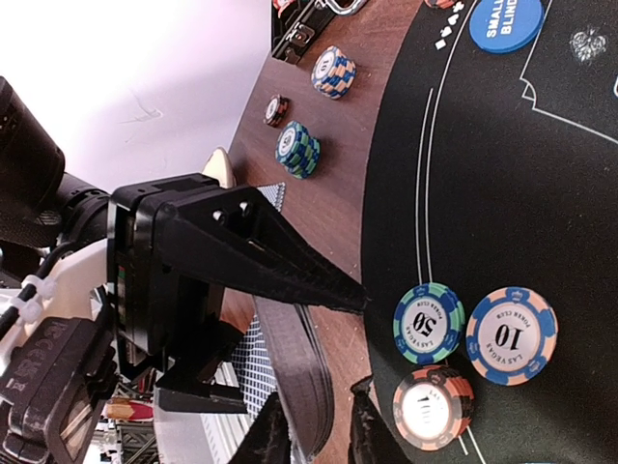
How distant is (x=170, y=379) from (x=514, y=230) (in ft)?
0.560

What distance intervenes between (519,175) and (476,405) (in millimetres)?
106

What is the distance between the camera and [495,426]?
0.359ft

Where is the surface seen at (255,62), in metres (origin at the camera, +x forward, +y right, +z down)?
(0.523, -0.103, -0.295)

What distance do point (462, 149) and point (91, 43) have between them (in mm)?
560

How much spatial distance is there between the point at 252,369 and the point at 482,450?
112 mm

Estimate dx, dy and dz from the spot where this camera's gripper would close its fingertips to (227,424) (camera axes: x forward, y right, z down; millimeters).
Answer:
(241, -104, 177)

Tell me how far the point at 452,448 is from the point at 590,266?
4.05 inches

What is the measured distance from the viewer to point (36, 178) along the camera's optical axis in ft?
0.375

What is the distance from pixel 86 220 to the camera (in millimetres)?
134

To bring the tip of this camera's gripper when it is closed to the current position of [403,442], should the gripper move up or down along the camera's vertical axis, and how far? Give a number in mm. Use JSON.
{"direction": "down", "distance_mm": 60}

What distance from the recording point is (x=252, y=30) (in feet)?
1.616

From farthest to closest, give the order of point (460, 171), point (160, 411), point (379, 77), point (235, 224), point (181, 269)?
1. point (160, 411)
2. point (379, 77)
3. point (460, 171)
4. point (235, 224)
5. point (181, 269)

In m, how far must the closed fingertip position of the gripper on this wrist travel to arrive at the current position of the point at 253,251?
0.056

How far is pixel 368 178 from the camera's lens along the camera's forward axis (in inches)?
8.55

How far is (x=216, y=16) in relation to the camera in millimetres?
458

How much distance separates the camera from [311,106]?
1.022 feet

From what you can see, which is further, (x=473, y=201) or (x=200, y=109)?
(x=200, y=109)

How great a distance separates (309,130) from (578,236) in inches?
9.86

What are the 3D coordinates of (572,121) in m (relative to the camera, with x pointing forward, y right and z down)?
(0.107, 0.113, -0.047)

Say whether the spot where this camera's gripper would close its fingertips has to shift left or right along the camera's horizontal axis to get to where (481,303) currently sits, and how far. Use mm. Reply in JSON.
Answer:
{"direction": "right", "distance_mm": 69}

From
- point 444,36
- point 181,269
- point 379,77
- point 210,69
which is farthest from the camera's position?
point 210,69

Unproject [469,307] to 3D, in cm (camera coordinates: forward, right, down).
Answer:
(13.8, 7.3, 3.6)

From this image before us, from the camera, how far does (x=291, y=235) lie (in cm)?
14.3

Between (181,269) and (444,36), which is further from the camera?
(444,36)

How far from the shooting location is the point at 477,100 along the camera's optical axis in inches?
5.99

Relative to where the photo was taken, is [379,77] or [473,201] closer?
[473,201]
